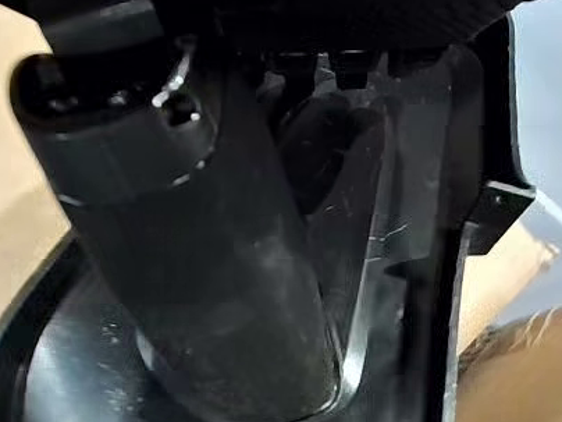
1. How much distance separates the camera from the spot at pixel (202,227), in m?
0.058
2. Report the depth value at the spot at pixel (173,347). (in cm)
7.3
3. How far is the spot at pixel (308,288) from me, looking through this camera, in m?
0.074
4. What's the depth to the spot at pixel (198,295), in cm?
6.5
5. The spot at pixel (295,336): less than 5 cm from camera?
no
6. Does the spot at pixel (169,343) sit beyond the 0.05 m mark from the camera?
yes
